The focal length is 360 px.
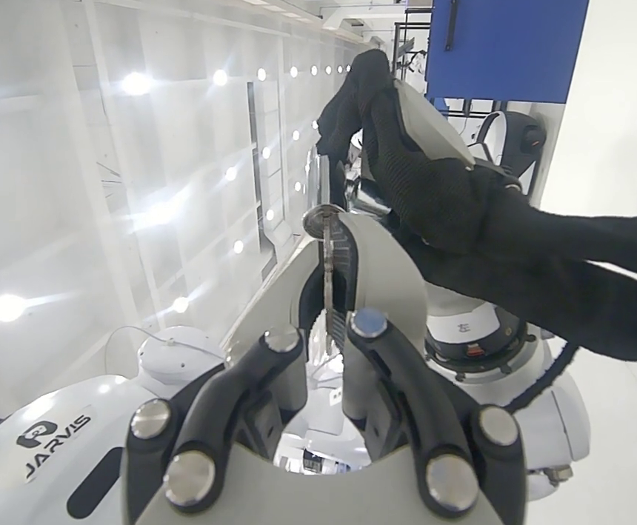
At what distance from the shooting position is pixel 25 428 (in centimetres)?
32.5

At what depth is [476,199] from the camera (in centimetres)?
15.0

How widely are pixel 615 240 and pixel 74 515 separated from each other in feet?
1.328

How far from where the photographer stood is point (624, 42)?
351mm

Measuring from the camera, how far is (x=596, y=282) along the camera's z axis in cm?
15.3

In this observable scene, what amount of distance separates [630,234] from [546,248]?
31 millimetres

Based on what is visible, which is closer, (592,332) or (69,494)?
(592,332)

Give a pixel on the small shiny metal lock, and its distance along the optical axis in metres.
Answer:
[365, 199], 0.179 metres

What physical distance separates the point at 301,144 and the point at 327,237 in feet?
25.724

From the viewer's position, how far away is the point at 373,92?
163 millimetres

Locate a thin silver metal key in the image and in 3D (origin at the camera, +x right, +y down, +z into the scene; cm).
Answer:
[323,213], at (0.4, -2.0, 14.0)

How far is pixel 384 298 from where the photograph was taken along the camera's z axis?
0.114m

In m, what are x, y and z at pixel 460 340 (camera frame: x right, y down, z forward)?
(0.092, 0.049, 0.227)

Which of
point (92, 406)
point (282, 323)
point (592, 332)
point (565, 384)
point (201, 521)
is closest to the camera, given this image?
point (201, 521)

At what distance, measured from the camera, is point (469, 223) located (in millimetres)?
150

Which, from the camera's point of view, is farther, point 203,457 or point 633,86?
point 633,86

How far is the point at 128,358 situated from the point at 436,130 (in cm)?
479.5

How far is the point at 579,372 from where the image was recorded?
0.396 m

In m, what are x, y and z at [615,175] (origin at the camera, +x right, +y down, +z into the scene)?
(0.323, -0.093, 0.366)
